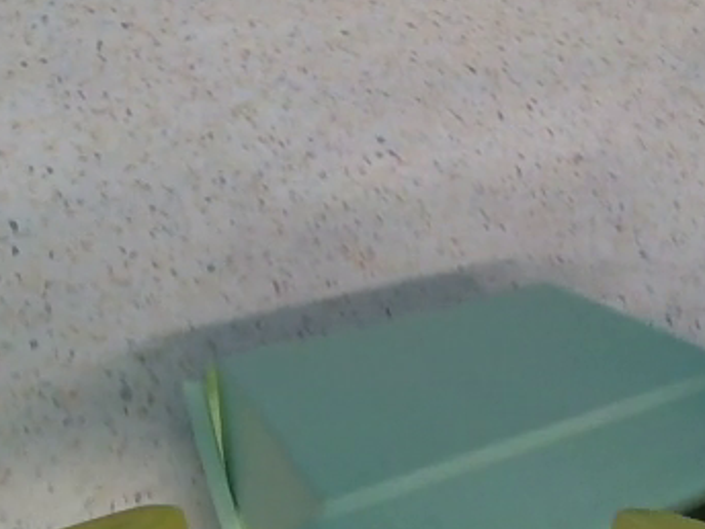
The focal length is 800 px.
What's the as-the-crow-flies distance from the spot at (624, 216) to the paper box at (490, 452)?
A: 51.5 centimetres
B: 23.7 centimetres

B

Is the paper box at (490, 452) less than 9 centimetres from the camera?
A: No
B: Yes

A

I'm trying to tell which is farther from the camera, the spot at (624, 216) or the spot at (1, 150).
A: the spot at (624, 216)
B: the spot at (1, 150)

A

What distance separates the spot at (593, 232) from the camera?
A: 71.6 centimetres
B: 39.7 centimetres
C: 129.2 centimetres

B

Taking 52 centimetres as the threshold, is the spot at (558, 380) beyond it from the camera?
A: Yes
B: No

B

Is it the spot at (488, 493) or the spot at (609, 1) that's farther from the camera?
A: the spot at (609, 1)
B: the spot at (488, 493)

A

